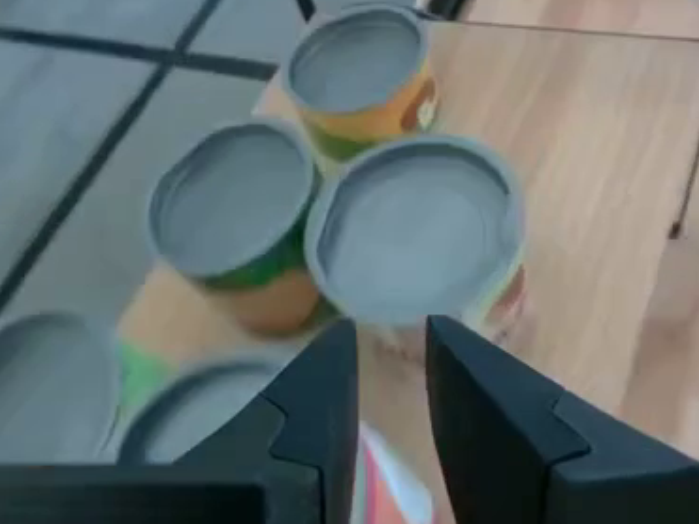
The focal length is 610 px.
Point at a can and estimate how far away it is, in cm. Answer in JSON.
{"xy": [357, 78], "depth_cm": 25.4}
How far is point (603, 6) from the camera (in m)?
0.467
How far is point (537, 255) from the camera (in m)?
0.222
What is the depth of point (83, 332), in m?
0.166
